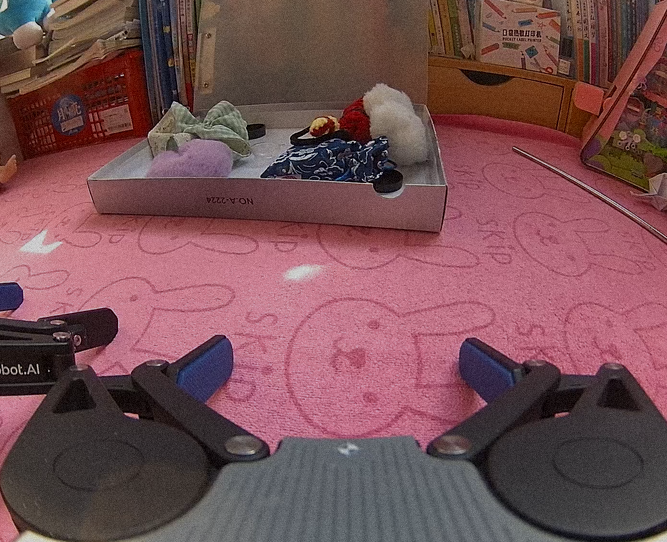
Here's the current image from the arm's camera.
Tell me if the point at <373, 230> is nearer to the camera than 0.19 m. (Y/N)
N
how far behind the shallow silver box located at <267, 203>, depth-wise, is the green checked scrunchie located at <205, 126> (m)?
0.096 m
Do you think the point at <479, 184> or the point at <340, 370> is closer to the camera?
the point at <340, 370>
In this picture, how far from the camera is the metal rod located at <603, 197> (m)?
0.271 m
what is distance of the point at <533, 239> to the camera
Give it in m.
0.227 m
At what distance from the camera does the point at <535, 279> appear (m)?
0.195 m
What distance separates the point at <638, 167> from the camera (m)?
0.286 m
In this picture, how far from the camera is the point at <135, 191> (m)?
0.254 m
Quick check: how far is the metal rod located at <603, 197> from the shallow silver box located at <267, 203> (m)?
0.312 m
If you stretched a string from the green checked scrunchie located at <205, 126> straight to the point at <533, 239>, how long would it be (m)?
0.326 m
